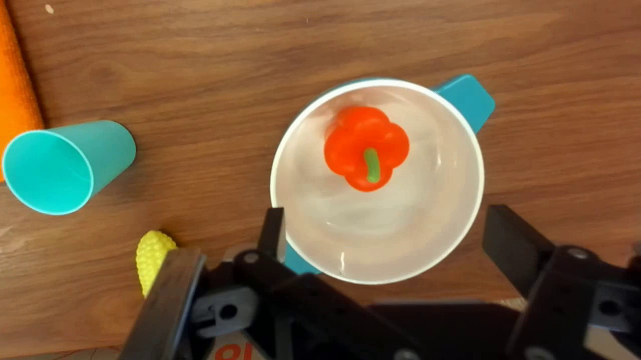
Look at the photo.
Q1. Is the orange-red pepper narrow enough for the robot's fingers, which open to 3.4 inches?
A1. yes

Q2. Toward the orange-red pepper at (366, 141), how far does the smooth teal cup at (63, 161) need to go in each camera direction: left/right, up/down, forward/back? Give it in inches. A rough figure will do. Count right and up and forward as positive.
A2. +8, +0, -1

